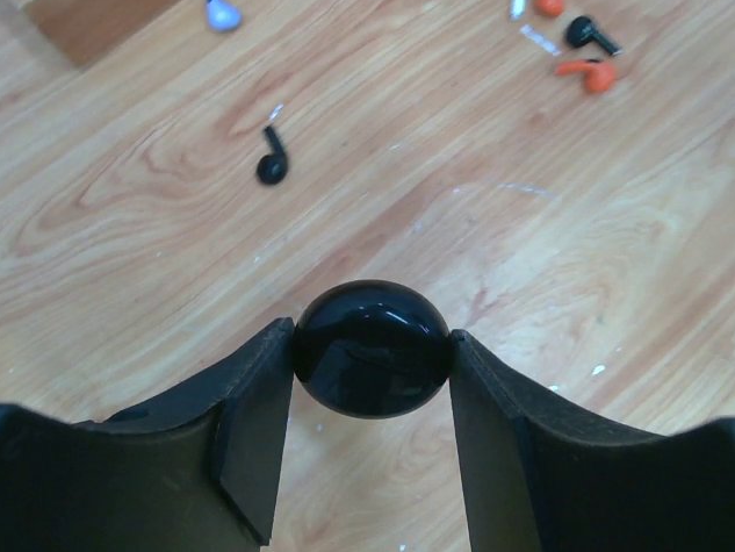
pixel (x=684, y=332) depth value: 23.8 cm
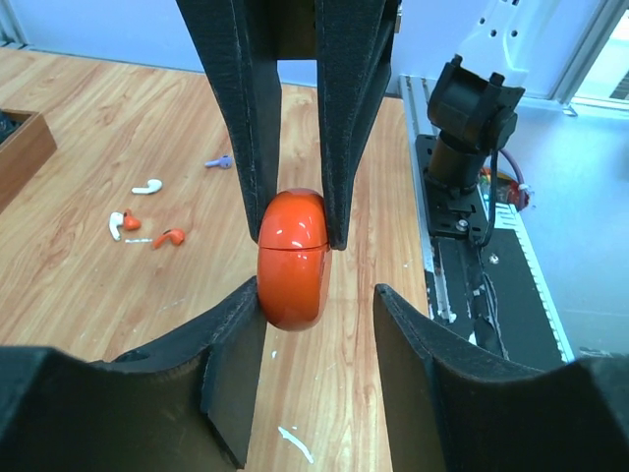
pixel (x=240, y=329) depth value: 10.3 cm
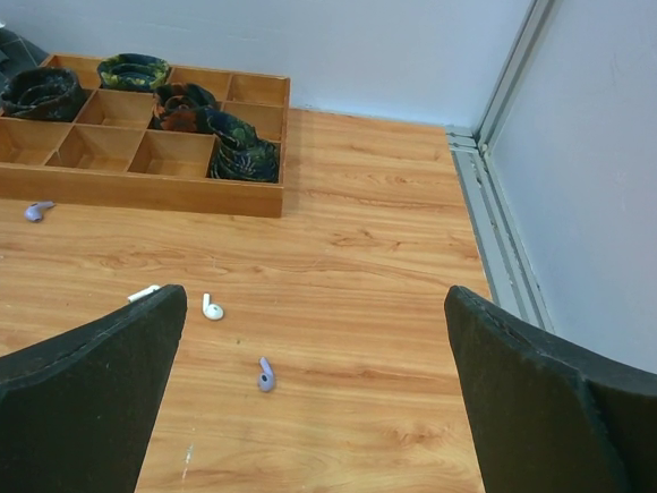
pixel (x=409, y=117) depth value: 75.2 cm
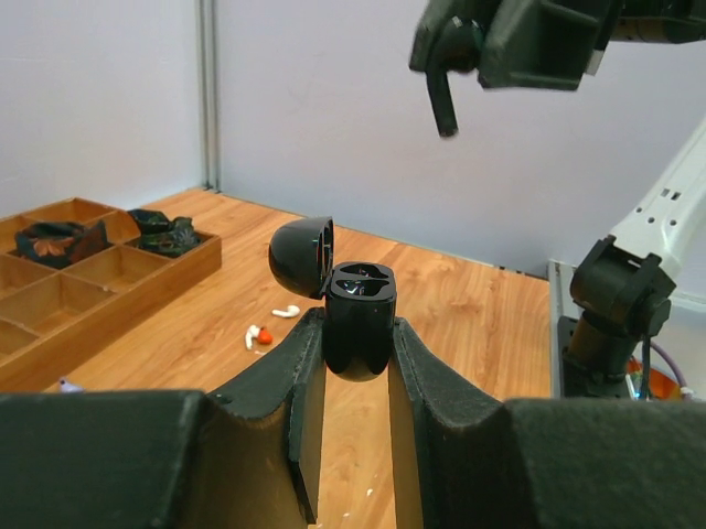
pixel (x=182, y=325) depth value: 48.6 cm
